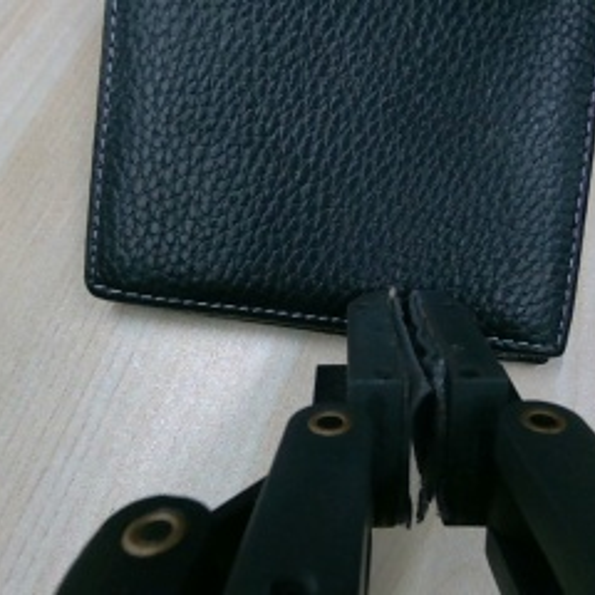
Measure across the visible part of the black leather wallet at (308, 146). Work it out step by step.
Actual size ≈ 10.4 cm
Edge pixels: (97, 119), (586, 182)
Apparent size = √((586 − 97)² + (182 − 119)²) = 493 px
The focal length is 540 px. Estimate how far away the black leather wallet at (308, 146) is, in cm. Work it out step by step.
Distance = focal length × actual size / apparent size = 540 × 10.4 / 493 = 11.4 cm
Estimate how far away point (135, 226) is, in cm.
11.1
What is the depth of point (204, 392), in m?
0.113
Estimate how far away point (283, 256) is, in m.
0.112
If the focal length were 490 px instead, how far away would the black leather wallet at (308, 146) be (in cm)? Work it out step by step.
Distance = focal length × actual size / apparent size = 490 × 10.4 / 493 = 10.3 cm
